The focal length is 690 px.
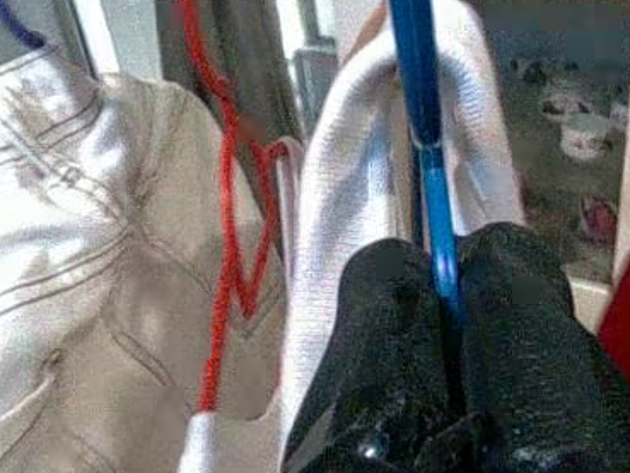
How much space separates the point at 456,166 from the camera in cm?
12.5

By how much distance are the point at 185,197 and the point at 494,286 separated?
284mm

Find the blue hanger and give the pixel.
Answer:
(408,70)

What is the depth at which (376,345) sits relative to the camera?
0.232 feet

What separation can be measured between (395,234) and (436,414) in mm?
63

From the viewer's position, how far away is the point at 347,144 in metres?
0.125

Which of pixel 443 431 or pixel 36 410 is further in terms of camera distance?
pixel 36 410

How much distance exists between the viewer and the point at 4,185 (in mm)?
289

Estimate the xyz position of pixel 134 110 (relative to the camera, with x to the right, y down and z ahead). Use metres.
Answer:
(-0.088, -0.063, 0.352)

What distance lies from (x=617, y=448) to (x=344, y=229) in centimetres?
7.7

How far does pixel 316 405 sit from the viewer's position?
2.74 inches

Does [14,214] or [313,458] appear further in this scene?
[14,214]

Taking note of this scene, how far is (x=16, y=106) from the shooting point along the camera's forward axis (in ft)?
0.980

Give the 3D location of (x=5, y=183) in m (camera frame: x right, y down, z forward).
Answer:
(-0.121, -0.021, 0.290)

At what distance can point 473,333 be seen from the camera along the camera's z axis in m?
0.073

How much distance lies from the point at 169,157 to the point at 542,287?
0.299 m

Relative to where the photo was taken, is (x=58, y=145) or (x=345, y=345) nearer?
(x=345, y=345)

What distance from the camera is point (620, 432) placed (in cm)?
5.9
